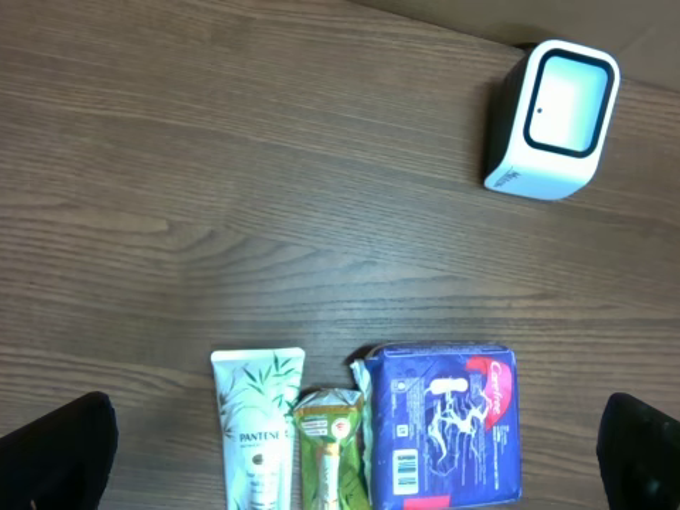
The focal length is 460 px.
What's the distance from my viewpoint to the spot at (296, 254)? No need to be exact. 42 cm
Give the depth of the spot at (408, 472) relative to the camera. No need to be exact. 35 cm
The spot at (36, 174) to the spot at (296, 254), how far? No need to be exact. 23 cm
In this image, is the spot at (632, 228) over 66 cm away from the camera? no
